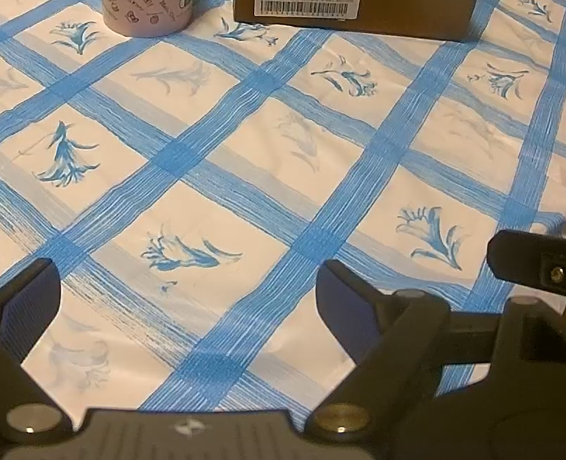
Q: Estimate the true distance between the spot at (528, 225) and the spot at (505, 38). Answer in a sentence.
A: The direct distance between the spot at (528, 225) and the spot at (505, 38) works out to 269 mm.
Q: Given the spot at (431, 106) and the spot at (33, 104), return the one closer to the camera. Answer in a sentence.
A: Between the spot at (431, 106) and the spot at (33, 104), the lens is nearest to the spot at (33, 104).
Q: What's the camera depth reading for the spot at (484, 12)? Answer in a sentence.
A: The distance from the camera to the spot at (484, 12) is 556 mm.
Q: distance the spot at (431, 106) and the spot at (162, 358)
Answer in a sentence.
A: The straight-line distance between the spot at (431, 106) and the spot at (162, 358) is 306 mm.
